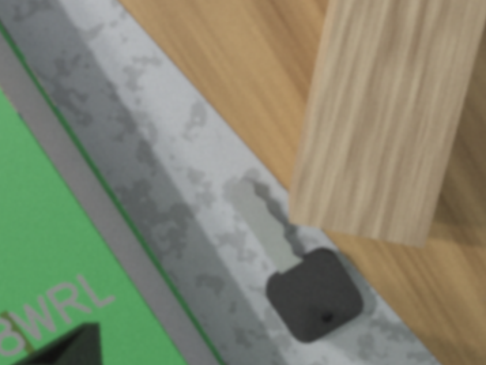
| distance, fingertips to the block | 2.5 inches |
| the spot at (127, 125) left/right of gripper | Left |
| fingertips → the key | 1.5 inches |
| hand-cam up/down offset from the gripper's centerline to the spot at (121, 162) | 1.2 inches up |
| the spot at (121, 162) depth | 4.8 inches |
| remaining TCP advance to the spot at (127, 125) | 1.6 inches |
